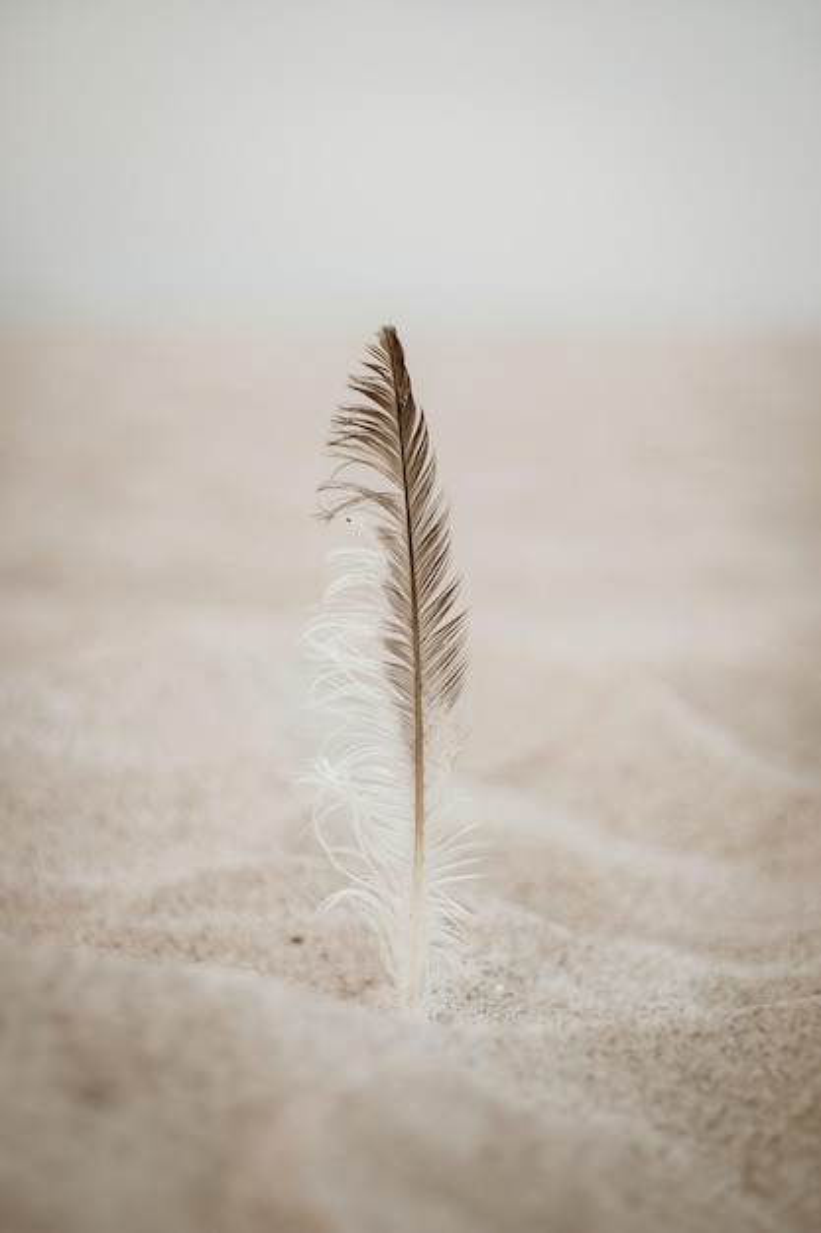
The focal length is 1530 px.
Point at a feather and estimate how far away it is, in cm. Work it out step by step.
Pixel: (394, 686)
Endpoints: (382, 331), (406, 1011)
Size in the image = √((406 - 382)² + (1011 - 331)²) = 680 px
True size ≈ 12.5 cm
Depth = focal length · true size / size in the image = 1530 · 12.5 / 680 = 28.1 cm
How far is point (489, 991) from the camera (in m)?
0.296
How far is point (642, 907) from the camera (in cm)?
33.7
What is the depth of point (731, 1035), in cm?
27.0
